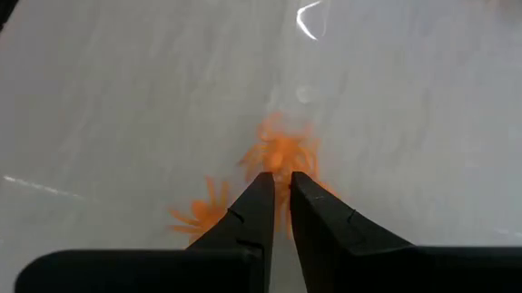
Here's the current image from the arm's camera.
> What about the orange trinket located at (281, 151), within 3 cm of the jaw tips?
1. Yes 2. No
1.
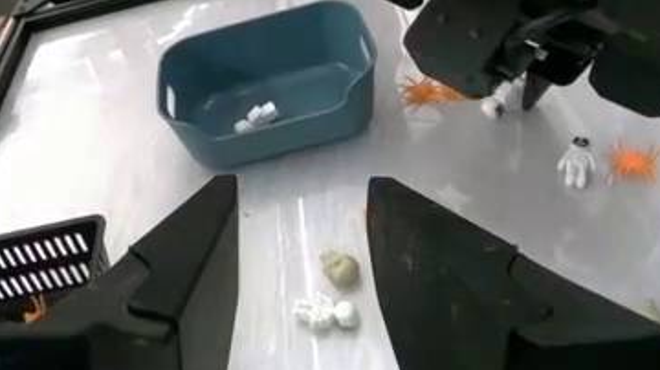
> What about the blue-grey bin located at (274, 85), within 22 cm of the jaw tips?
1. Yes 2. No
2.
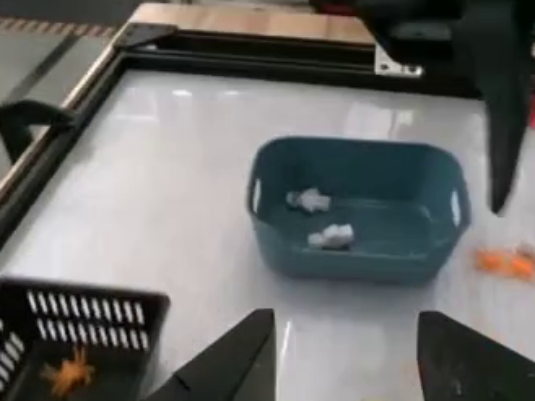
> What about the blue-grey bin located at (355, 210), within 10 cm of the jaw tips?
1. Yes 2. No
2.
